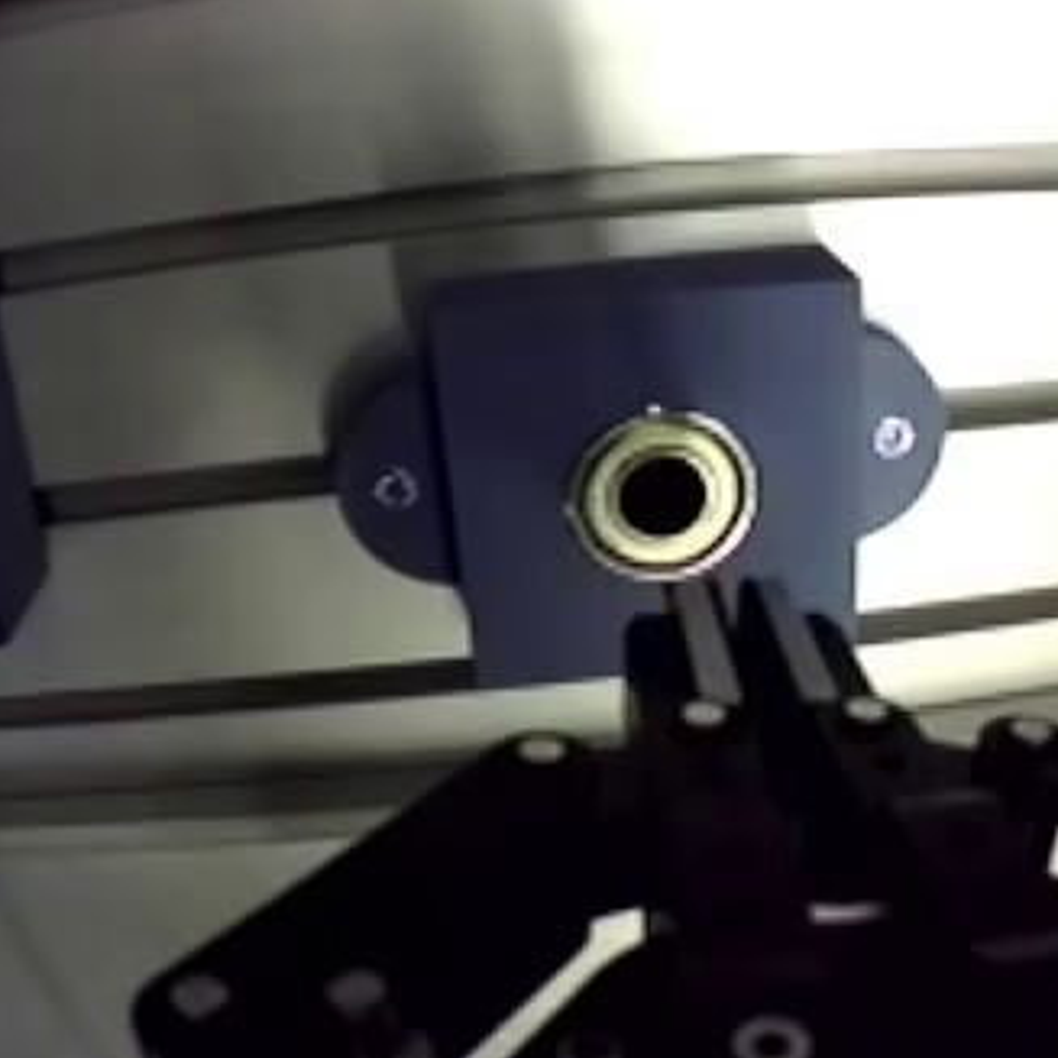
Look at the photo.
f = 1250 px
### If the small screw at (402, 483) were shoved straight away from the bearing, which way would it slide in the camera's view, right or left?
left

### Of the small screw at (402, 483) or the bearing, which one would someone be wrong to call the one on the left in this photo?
the bearing

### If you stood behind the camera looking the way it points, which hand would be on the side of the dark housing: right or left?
right

